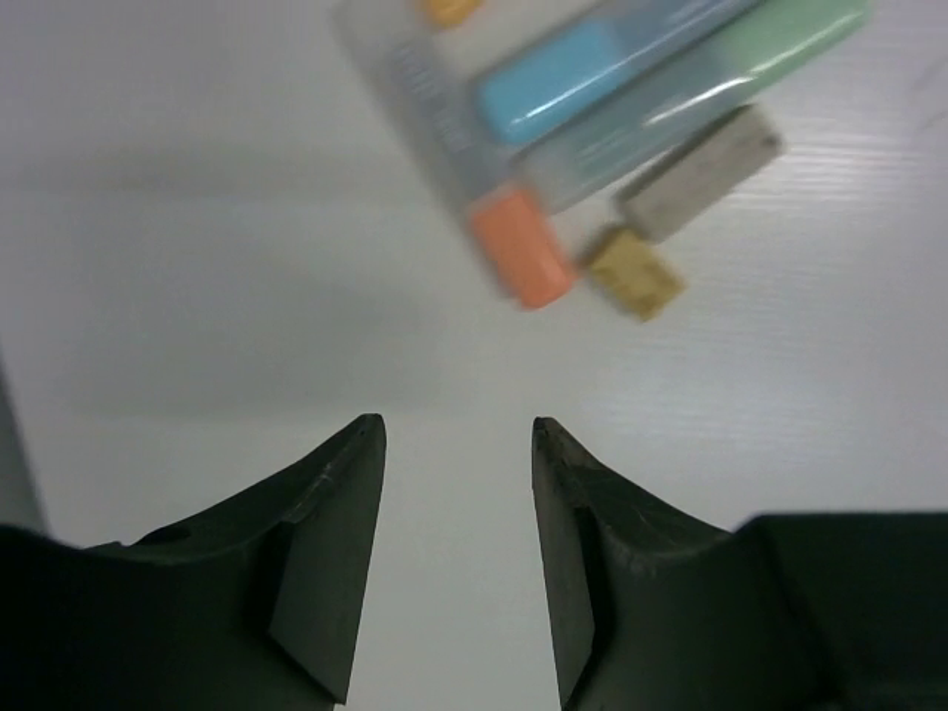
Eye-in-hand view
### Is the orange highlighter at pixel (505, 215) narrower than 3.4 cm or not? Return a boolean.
true

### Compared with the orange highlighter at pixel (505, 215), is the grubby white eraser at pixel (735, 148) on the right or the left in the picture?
right

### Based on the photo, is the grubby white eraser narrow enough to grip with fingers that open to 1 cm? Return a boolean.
false

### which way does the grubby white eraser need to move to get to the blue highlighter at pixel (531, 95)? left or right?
left

